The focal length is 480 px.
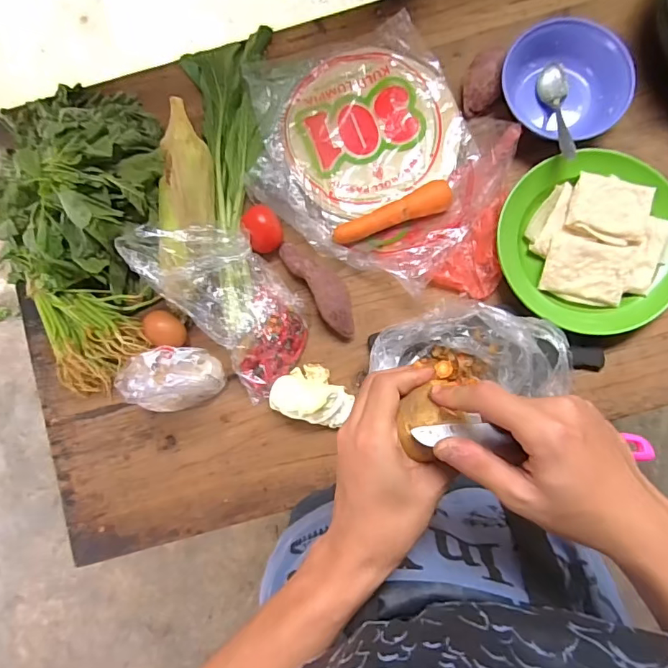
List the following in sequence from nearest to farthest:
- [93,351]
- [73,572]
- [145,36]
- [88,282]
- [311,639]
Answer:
[311,639] < [93,351] < [88,282] < [73,572] < [145,36]

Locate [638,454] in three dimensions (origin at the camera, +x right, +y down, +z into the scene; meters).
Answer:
(0.216, 0.085, 0.336)

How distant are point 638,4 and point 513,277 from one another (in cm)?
45.0

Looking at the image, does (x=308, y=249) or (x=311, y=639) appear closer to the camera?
(x=311, y=639)

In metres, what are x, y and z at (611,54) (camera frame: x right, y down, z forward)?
(0.340, -0.342, 0.591)

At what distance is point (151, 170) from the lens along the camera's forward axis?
1.894ft

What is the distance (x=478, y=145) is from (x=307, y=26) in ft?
0.987

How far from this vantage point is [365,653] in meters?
0.225

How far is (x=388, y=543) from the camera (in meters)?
0.297

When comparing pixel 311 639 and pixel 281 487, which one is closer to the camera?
pixel 311 639

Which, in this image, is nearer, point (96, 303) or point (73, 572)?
point (96, 303)

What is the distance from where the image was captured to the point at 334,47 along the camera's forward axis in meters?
0.664

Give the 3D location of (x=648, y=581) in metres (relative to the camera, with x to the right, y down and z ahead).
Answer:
(0.176, 0.139, 0.264)

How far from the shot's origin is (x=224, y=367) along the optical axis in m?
0.597

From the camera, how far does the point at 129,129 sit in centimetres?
57.5

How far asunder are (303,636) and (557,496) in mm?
171

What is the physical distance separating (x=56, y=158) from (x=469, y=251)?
1.585ft

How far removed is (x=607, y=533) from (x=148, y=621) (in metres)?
1.601

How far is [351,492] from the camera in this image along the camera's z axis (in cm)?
30.7

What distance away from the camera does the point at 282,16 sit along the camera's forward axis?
180.4 centimetres

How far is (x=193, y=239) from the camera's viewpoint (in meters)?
0.556

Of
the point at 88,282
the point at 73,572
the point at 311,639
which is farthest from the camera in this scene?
the point at 73,572

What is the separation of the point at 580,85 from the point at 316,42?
35.8cm
